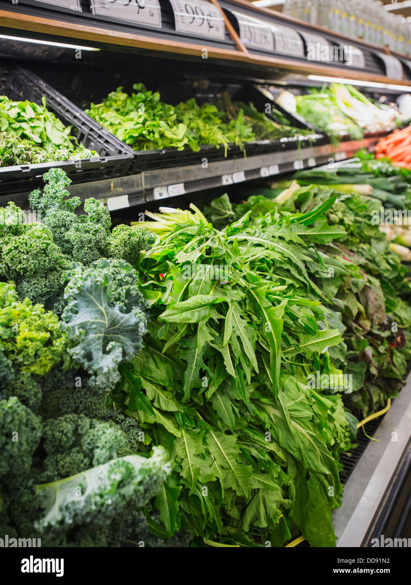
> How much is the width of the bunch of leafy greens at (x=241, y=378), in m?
About 0.315 m
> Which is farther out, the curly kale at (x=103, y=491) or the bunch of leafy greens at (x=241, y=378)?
The bunch of leafy greens
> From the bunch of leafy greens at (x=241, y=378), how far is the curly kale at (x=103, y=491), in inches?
About 9.8 in
